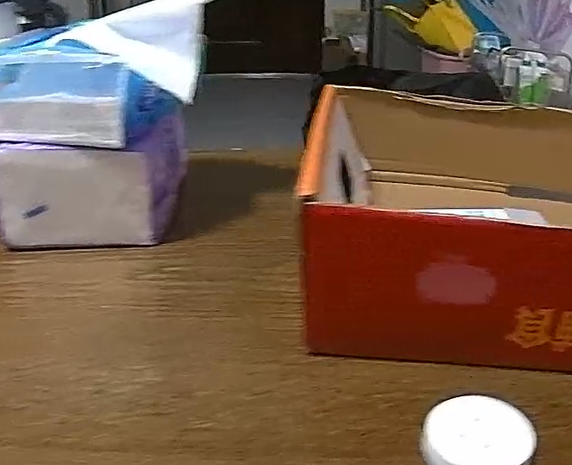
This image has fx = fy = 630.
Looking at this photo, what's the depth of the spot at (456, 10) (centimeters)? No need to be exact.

It's 244 cm away.

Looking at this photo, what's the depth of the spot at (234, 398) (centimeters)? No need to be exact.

It's 25 cm away.

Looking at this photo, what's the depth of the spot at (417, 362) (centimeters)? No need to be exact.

It's 27 cm away.

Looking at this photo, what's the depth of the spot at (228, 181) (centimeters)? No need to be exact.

It's 47 cm away.

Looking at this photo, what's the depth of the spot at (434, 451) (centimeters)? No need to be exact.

It's 21 cm away.

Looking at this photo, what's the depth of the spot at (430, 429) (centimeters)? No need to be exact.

It's 22 cm away.

